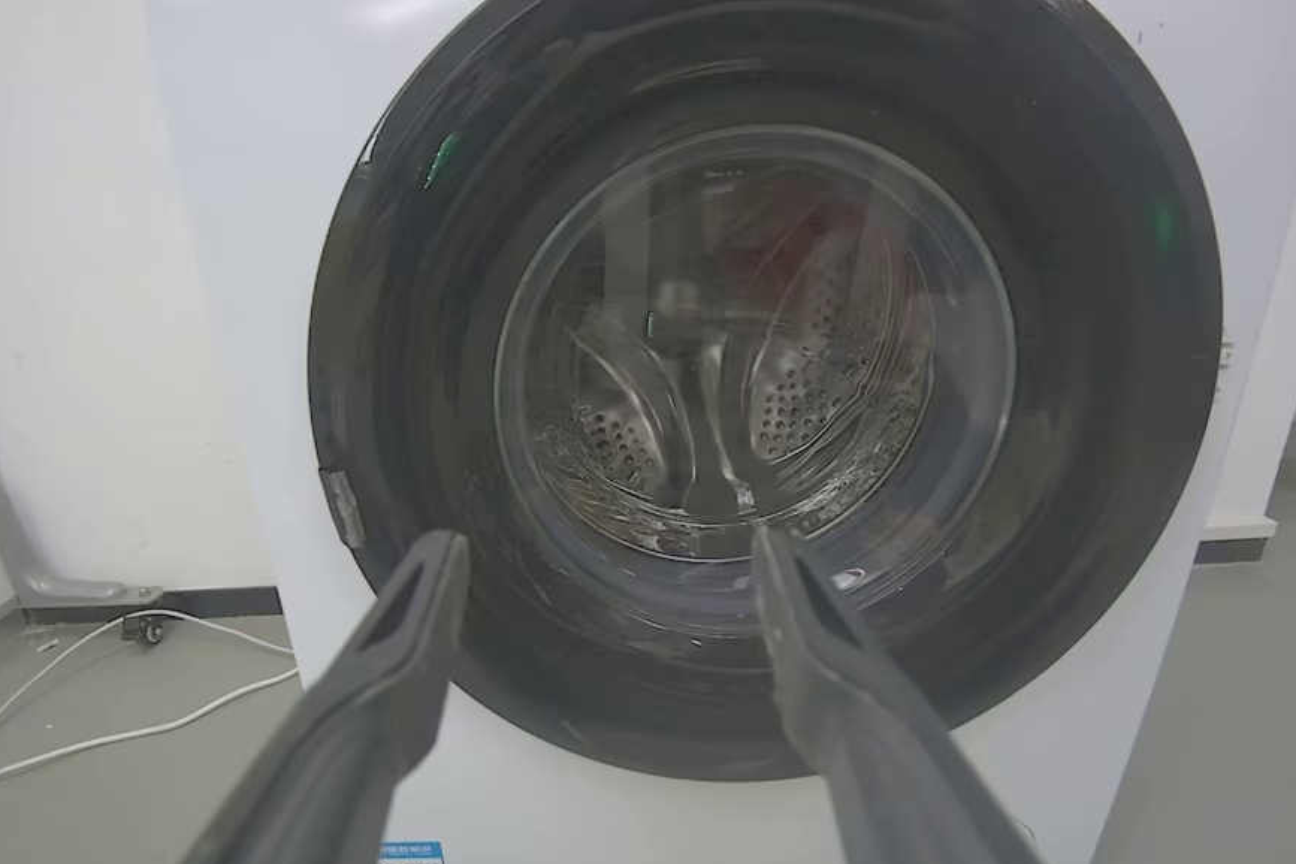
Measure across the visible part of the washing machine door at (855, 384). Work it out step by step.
True size ≈ 48.7 cm
Edges: (310, 384), (1214, 384)
Apparent size = 1214 − 310 = 904 px
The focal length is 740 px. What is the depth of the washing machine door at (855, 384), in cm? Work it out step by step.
Depth = focal length × true size ÷ apparent size = 740 × 48.7 ÷ 904 = 39.9 cm
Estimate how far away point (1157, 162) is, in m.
0.342
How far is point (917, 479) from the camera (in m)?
0.502
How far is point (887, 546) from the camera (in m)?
0.504
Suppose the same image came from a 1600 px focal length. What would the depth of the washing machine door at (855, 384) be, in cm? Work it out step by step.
Depth = focal length × true size ÷ apparent size = 1600 × 48.7 ÷ 904 = 86.2 cm
